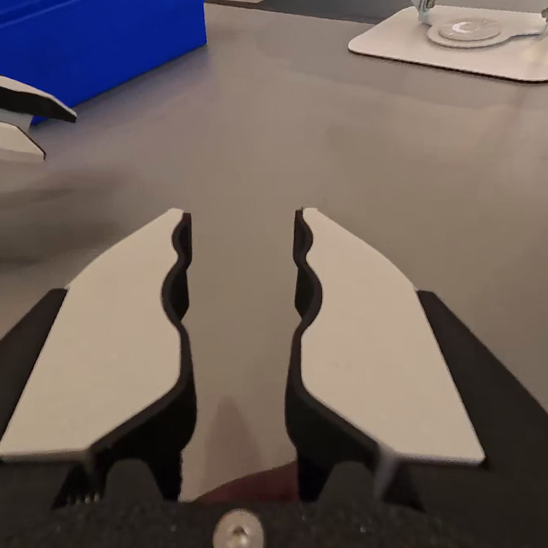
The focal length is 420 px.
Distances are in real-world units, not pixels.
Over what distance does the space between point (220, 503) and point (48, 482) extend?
0.081 feet

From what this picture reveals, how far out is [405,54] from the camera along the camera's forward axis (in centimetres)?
45.3

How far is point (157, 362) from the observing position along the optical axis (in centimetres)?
7.6

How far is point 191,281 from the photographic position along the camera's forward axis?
0.263 meters

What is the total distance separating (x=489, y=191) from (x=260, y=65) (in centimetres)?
31.8

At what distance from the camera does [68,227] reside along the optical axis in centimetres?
31.3

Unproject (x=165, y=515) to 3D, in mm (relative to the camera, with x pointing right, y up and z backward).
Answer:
(-13, -29, -53)

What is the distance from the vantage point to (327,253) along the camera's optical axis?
106 mm

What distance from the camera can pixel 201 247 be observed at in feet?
0.930

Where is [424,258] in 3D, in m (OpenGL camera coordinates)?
(0.087, 0.011, -0.259)

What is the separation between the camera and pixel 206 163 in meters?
0.355

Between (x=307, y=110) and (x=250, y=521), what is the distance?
39.5 cm

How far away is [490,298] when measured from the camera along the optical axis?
9.29 inches

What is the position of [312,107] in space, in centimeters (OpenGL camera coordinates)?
(3.6, 16.3, -40.3)

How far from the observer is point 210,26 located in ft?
2.020
